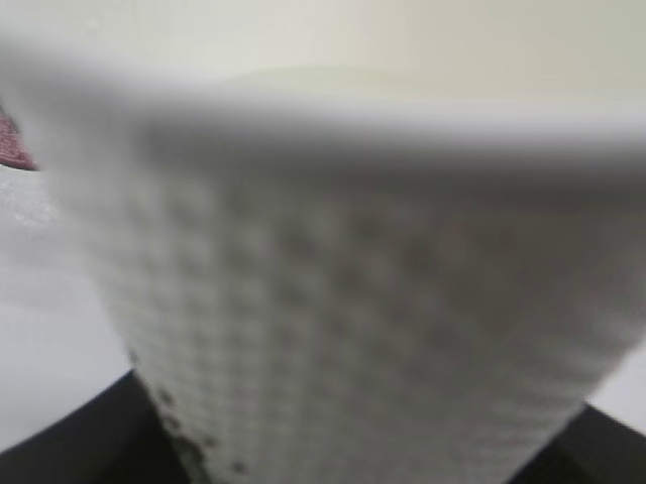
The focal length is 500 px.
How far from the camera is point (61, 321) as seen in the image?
0.756ft

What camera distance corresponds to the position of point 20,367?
211 mm

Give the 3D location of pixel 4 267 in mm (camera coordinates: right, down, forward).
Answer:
(-160, 21, 252)

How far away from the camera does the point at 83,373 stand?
21.1cm

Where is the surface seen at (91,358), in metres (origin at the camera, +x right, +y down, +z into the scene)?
(-0.100, 0.058, 0.217)

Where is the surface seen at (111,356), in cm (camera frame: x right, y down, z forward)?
(-9.3, 5.8, 22.0)

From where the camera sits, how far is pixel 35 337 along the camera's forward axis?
0.223 meters

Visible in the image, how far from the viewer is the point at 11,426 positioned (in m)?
0.192

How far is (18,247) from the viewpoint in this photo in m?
0.263

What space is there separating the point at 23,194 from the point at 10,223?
2.7 centimetres

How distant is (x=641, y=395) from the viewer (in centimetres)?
22.6

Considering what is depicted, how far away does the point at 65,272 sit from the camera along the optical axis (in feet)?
0.828

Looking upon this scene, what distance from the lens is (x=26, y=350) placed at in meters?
0.218
